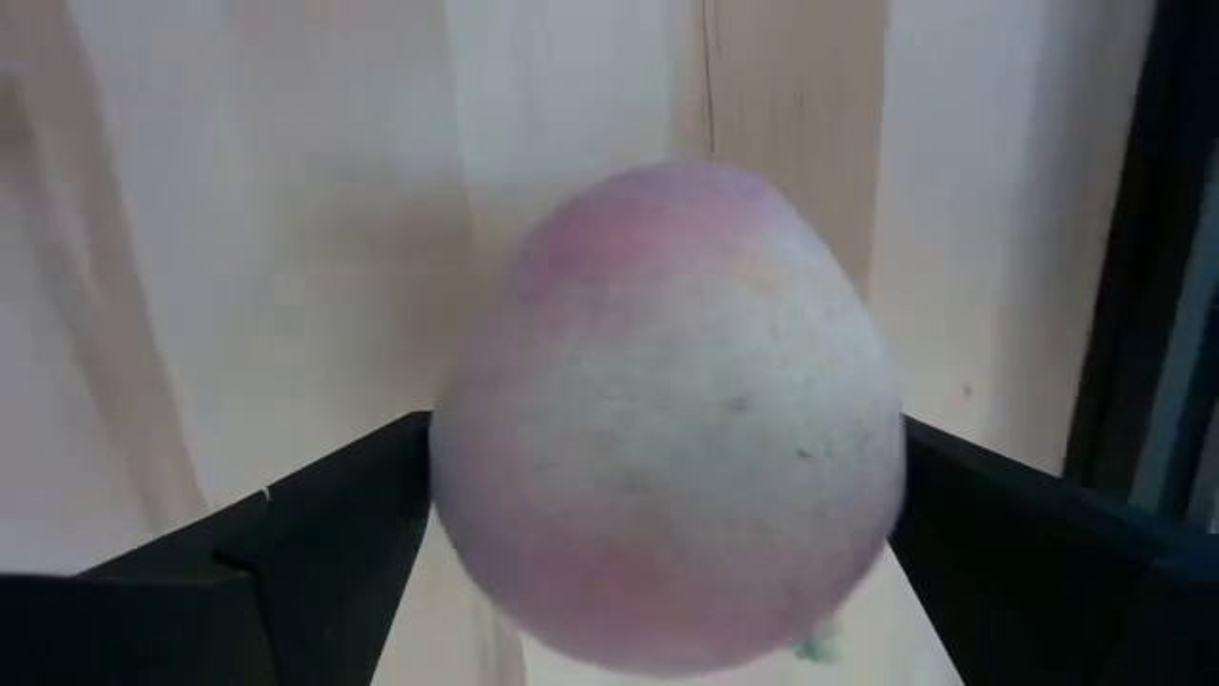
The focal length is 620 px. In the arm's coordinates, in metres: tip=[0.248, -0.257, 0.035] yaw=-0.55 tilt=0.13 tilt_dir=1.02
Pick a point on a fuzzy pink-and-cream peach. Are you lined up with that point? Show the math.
Fuzzy pink-and-cream peach: at (665, 420)
Going straight down, the gripper lands at: (666, 449)
Error right in the picture ~ -0.003 m
Error up in the picture ~ 0.017 m
Picture right, in the arm's axes = (cos(yaw), sin(yaw)) = (cos(-0.55), sin(-0.55)) = (0.853, -0.523)
Picture up, in the arm's axes = (-sin(yaw), cos(yaw)) = (0.523, 0.853)
Move = error right * picture right + error up * picture up = -0.003 * (0.853, -0.523) + 0.017 * (0.523, 0.853) = (0.006, 0.016) m
Goal = tip + move = (0.248, -0.257) + (0.006, 0.016) = (0.254, -0.241) m
Distance to move = sqrt(0.006**2 + 0.016**2) = 0.017 m
Lined up (within 0.02 m)? 0.017 < 0.02, so yes
